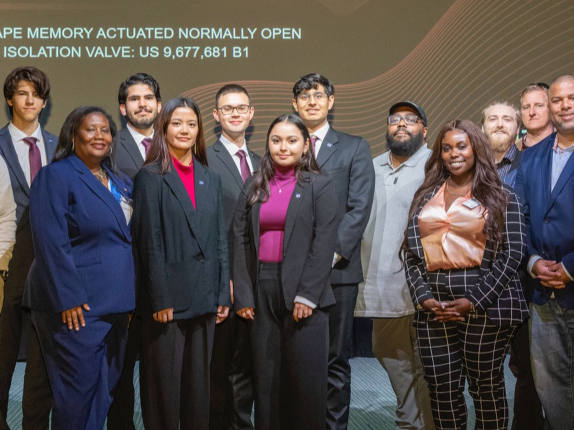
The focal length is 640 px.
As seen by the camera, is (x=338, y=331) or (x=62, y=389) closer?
(x=62, y=389)

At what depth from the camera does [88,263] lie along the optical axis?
272cm

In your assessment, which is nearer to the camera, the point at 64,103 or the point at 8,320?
the point at 8,320

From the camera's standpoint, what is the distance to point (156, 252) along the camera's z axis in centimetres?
285

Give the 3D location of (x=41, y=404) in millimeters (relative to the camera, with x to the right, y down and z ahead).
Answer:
(-1249, 967, 3217)

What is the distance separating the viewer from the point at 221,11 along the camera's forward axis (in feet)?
15.5

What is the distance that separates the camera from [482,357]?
2906 millimetres

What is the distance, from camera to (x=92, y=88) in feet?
15.1

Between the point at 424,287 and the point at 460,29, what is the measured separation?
2648 mm

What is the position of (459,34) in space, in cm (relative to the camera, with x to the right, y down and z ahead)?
(129, -136, 489)

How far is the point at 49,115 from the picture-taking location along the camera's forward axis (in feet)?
15.1

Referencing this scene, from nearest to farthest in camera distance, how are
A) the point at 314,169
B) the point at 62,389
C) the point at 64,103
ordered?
the point at 62,389 < the point at 314,169 < the point at 64,103

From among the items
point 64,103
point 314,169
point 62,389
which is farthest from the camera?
point 64,103

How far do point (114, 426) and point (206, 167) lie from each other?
1378mm

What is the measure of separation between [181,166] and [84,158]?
454mm

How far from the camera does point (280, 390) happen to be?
10.0 feet

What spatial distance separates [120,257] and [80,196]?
315mm

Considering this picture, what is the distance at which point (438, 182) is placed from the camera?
10.4 feet

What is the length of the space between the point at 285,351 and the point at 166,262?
2.30ft

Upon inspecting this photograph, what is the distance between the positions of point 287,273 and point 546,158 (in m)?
1.42

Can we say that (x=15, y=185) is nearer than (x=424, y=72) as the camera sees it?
Yes

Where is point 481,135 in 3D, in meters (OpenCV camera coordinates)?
(0.91, -0.37, 3.06)

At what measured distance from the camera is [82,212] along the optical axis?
2709 millimetres
